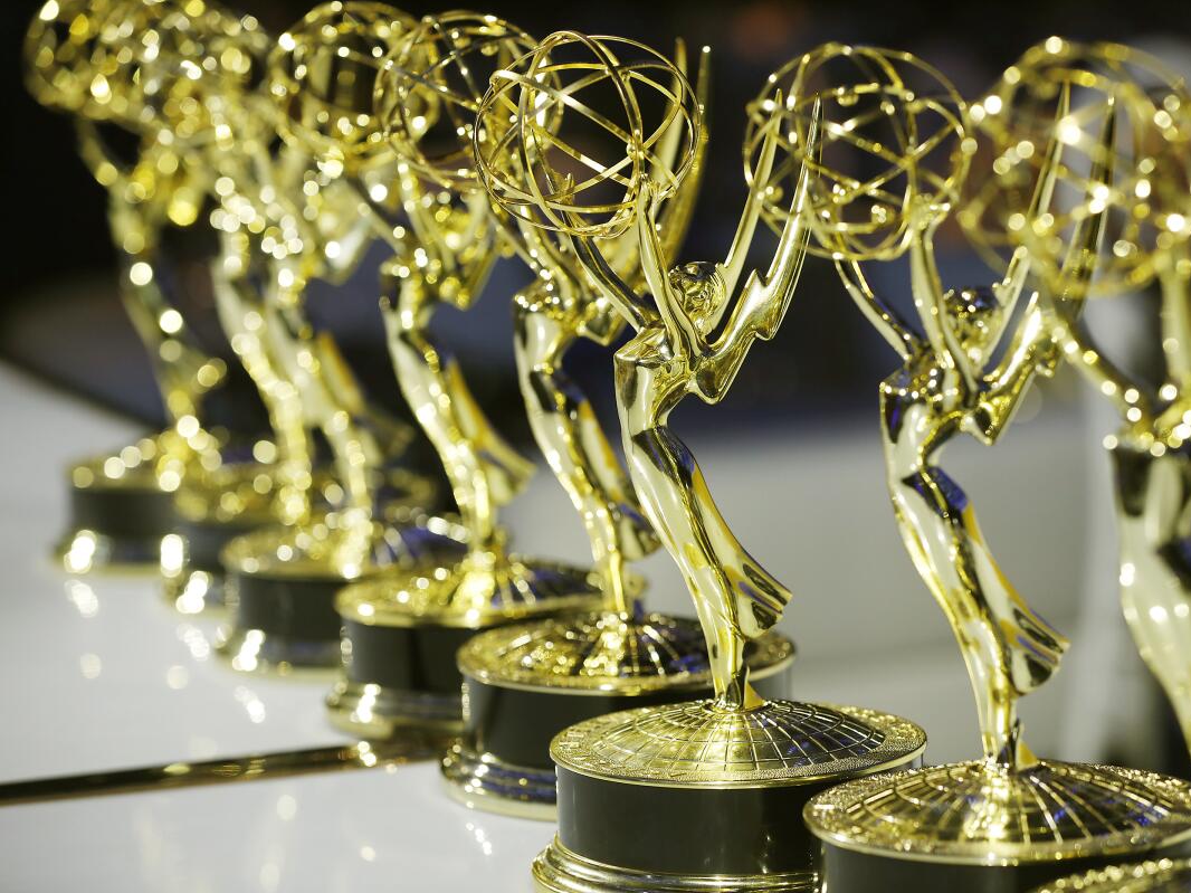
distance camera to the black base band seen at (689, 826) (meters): 1.25
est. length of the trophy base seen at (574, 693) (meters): 0.18
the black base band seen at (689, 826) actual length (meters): 0.15
